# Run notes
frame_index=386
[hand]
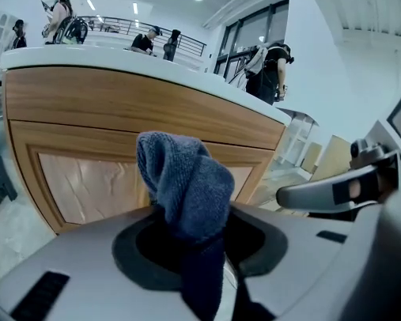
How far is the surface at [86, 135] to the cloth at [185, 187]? About 15 cm.
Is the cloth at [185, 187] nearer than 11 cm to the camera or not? Yes.
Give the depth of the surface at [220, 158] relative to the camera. About 23 cm.
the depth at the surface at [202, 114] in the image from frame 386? About 16 cm.
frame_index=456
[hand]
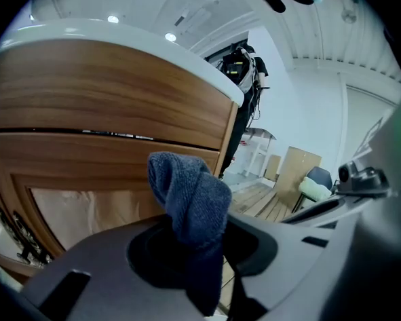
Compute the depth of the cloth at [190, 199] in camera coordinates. About 6 cm.
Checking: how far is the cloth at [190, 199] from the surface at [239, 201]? About 102 cm.
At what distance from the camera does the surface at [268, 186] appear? About 164 cm.
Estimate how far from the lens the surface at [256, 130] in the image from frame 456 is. About 151 cm.
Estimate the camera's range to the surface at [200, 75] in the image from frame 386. About 14 cm.
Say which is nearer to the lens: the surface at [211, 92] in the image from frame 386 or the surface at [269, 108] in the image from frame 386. The surface at [211, 92] in the image from frame 386.
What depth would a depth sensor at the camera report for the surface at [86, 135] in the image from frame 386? About 11 cm.
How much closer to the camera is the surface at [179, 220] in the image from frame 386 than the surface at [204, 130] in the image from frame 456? 4 cm.
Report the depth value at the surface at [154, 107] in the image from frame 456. About 7 cm.
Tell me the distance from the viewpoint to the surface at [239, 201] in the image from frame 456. About 92 cm.
